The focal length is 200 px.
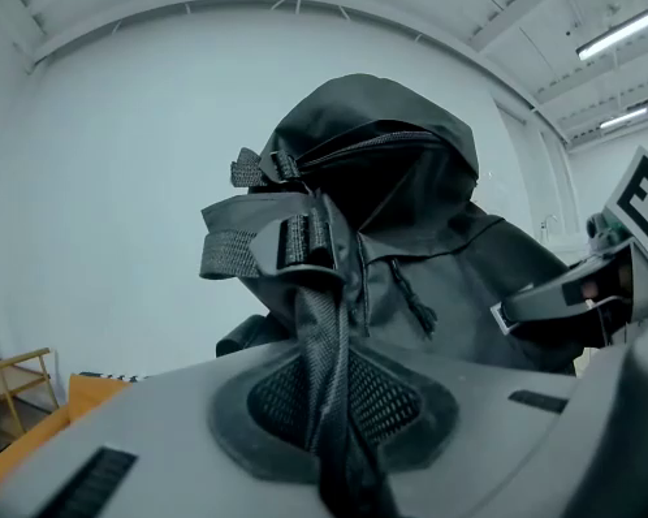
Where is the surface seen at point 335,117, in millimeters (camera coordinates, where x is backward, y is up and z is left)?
(-126, 106, -9)

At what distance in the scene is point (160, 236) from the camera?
0.59 metres

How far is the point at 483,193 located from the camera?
76.6 cm

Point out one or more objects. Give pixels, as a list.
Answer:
- black mesh shoulder strap (323,341)

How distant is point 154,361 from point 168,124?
3.106 feet

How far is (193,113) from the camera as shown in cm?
60.4

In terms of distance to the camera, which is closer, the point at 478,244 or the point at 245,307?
the point at 478,244

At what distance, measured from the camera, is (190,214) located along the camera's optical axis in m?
0.62

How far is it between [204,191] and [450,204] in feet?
2.47

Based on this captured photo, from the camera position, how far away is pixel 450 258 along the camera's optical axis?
0.17 metres

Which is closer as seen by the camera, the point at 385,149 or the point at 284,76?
the point at 385,149

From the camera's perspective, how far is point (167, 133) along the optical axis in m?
0.58

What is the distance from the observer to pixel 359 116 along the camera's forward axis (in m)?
0.12

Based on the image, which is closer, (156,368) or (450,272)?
(450,272)

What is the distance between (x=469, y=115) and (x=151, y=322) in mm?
2260

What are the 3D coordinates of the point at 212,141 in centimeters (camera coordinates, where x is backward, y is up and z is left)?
(-63.5, 46.0, 44.2)

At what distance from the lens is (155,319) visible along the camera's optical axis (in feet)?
1.89

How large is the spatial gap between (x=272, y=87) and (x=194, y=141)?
43.5 centimetres
